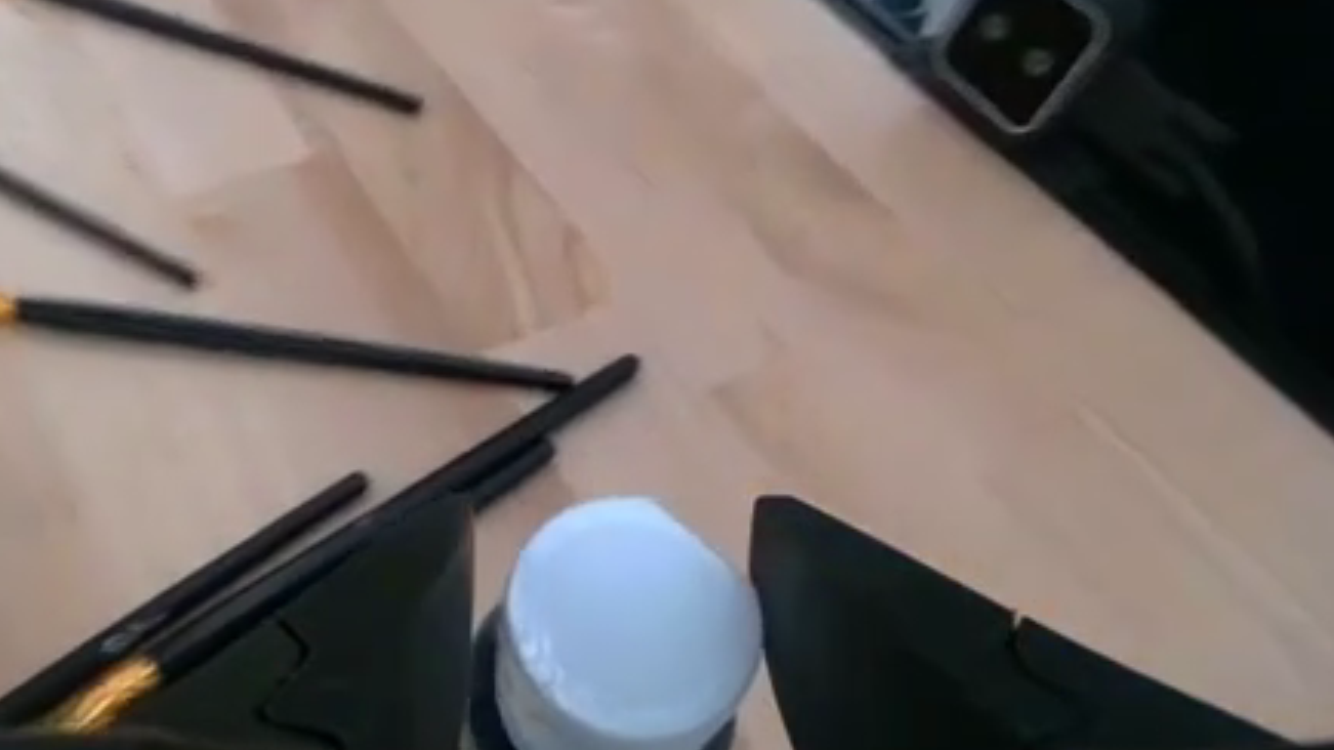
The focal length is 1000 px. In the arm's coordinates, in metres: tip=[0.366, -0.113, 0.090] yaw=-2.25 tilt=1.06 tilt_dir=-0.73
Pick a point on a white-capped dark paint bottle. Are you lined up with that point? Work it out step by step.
White-capped dark paint bottle: pixel (610, 650)
Spot straight below the gripper: (619, 548)
Offset right in the image ~ -0.001 m
Offset up in the image ~ -0.013 m
Image right, in the arm's axes = (cos(yaw), sin(yaw)) = (cos(-2.25), sin(-2.25)) = (-0.628, -0.778)
Image up, in the arm's axes = (-sin(yaw), cos(yaw)) = (0.778, -0.628)
Move = offset right * image right + offset up * image up = -0.001 * (-0.628, -0.778) + (-0.013) * (0.778, -0.628) = (-0.009, 0.009) m
New position = tip + move = (0.366, -0.113) + (-0.009, 0.009) = (0.357, -0.104) m
Length of the move = sqrt((-0.009)**2 + 0.009**2) = 0.013 m
Lined up (within 0.02 m)? 0.013 < 0.02, so yes
